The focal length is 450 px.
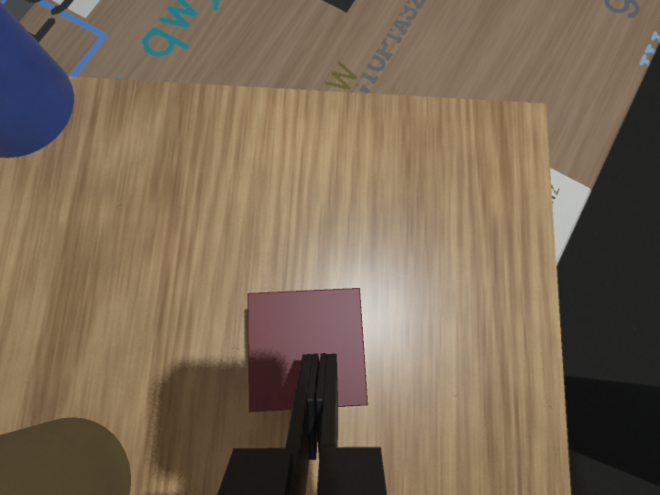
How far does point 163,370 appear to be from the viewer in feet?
0.78

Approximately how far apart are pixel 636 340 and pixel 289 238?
114.3 cm

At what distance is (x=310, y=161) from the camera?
0.26 metres

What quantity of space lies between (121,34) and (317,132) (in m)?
0.14

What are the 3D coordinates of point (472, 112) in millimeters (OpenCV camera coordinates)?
(87, -82, 273)

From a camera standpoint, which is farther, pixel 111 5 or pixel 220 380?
pixel 111 5

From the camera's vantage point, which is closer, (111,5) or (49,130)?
(49,130)

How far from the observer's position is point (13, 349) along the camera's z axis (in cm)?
23.7

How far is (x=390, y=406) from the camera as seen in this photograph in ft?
0.77

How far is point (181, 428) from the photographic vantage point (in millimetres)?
230

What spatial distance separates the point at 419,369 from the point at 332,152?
0.13 meters

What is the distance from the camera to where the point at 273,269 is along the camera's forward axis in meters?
0.25

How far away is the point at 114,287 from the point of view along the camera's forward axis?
24.5 cm

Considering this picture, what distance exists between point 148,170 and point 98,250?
0.173 ft

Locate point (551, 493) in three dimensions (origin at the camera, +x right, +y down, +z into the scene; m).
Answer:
(0.112, 0.125, 0.228)

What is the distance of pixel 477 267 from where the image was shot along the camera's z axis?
0.25 meters

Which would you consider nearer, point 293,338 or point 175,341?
point 293,338

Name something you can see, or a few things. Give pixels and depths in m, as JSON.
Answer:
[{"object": "cube", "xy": [301, 333], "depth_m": 0.194}]
